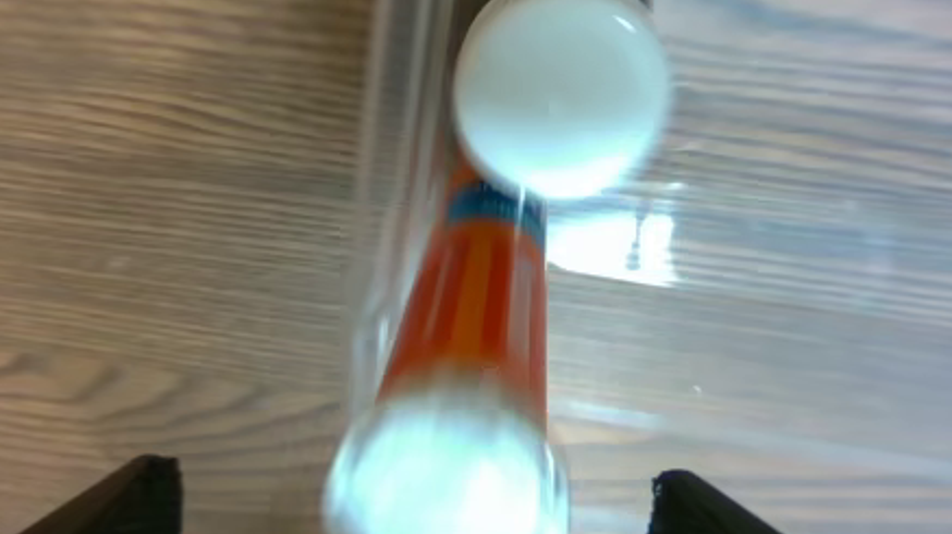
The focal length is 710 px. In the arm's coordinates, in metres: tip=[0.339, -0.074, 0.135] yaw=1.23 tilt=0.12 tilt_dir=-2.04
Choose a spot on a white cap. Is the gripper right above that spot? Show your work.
White cap: pixel (563, 81)
Going straight down, the gripper lands at: (407, 484)
Gap right in the picture ≈ 0.018 m
Gap up in the picture ≈ 0.052 m
Picture right, in the arm's axes = (cos(yaw), sin(yaw)) = (cos(1.23), sin(1.23)) = (0.334, 0.942)
Picture up, in the arm's axes = (-sin(yaw), cos(yaw)) = (-0.942, 0.334)
Move = gap right × picture right + gap up × picture up = 0.018 × (0.334, 0.942) + 0.052 × (-0.942, 0.334) = (-0.043, 0.034) m
Target = tip + move = (0.339, -0.074) + (-0.043, 0.034) = (0.296, -0.040) m
Length of the move = √((-0.043)² + 0.034²) = 0.055 m
Lined up (within 0.02 m)? 0.055 ≥ 0.02, so no
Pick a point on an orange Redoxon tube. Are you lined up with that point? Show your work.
Orange Redoxon tube: pixel (469, 334)
Going straight down, the gripper lands at: (407, 484)
Gap right in the picture ≈ 0.007 m
Gap up in the picture ≈ 0.013 m
Picture right, in the arm's axes = (cos(yaw), sin(yaw)) = (cos(1.23), sin(1.23)) = (0.334, 0.942)
Picture up, in the arm's axes = (-sin(yaw), cos(yaw)) = (-0.942, 0.334)
Move = gap right × picture right + gap up × picture up = 0.007 × (0.334, 0.942) + 0.013 × (-0.942, 0.334) = (-0.010, 0.011) m
Target = tip + move = (0.339, -0.074) + (-0.010, 0.011) = (0.329, -0.063) m
Length of the move = √((-0.010)² + 0.011²) = 0.015 m
Lined up (within 0.02 m)? 0.015 < 0.02, so yes
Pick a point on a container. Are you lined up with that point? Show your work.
Container: pixel (828, 286)
Going straight down, the gripper lands at: (407, 484)
Gap right in the picture ≈ 0.119 m
Gap up in the picture ≈ -0.036 m, ignoring height (the point only appears above the landing spot because of the viewpoint)
Picture right, in the arm's axes = (cos(yaw), sin(yaw)) = (cos(1.23), sin(1.23)) = (0.334, 0.942)
Picture up, in the arm's axes = (-sin(yaw), cos(yaw)) = (-0.942, 0.334)
Move = gap right × picture right + gap up × picture up = 0.119 × (0.334, 0.942) + (-0.036) × (-0.942, 0.334) = (0.074, 0.100) m
Target = tip + move = (0.339, -0.074) + (0.074, 0.100) = (0.413, 0.026) m
Length of the move = √(0.074² + 0.100²) = 0.124 m
Lined up (within 0.02 m)? 0.124 ≥ 0.02, so no
